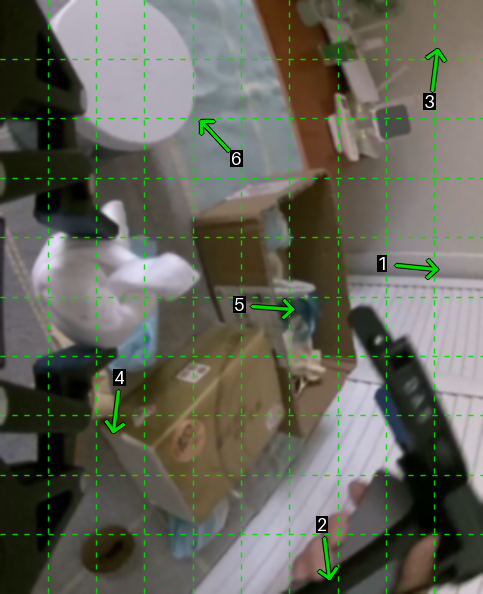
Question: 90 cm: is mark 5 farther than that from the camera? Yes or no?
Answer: No

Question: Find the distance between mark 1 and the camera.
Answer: About 93.2 cm from the camera.

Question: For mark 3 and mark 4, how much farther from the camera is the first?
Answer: Mark 3 is farther by 43.8 cm.

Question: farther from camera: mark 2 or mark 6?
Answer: Mark 6 is further away.

